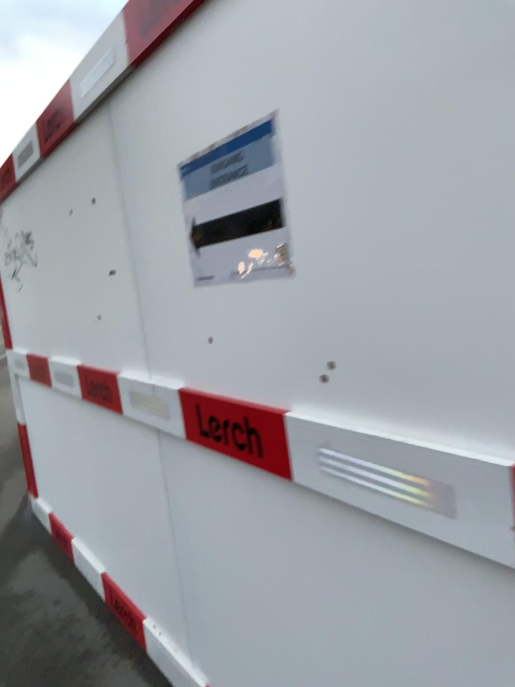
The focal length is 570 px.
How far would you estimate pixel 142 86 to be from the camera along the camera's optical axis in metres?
1.51

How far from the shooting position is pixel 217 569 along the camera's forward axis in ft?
5.37

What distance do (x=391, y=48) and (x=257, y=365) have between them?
669 mm

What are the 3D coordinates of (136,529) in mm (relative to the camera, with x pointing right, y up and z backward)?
(-462, -745, -2219)

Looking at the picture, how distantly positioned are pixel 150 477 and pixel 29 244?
1.57 meters

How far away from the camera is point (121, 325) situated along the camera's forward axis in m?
1.94

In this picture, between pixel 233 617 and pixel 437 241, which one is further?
pixel 233 617

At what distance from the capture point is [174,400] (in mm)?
1648

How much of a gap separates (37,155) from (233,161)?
167cm

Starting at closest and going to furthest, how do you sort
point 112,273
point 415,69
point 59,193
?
point 415,69, point 112,273, point 59,193

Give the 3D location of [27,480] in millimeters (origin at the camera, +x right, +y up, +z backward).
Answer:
(-1740, -1094, -4348)

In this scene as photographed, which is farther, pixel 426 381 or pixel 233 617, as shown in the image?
pixel 233 617

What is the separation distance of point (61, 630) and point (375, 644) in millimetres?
1905

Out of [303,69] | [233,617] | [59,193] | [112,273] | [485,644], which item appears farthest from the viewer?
[59,193]

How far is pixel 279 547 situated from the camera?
1319 mm

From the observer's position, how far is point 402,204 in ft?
2.75

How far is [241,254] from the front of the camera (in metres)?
1.24

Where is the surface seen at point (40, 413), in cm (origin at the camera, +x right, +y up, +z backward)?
(-128, -46, -340)

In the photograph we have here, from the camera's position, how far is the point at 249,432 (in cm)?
131

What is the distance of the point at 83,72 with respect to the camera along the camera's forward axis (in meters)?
1.80

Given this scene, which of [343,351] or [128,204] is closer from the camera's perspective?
[343,351]

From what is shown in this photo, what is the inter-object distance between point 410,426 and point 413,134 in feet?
1.43

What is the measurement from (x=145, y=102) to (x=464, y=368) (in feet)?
3.72
